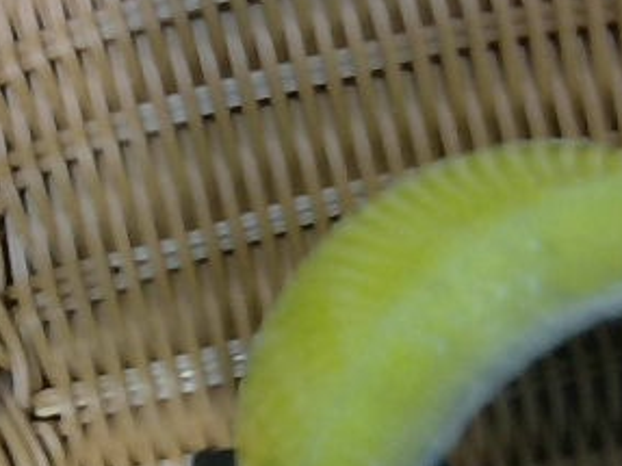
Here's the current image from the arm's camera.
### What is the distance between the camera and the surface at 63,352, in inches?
roughly 9 inches

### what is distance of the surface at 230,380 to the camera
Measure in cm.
roughly 22 centimetres

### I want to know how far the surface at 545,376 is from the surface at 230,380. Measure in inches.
roughly 3 inches

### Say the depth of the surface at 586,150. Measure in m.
roughly 0.18 metres

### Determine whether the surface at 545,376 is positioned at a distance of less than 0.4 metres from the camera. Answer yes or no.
yes

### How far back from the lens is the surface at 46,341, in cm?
roughly 22 centimetres

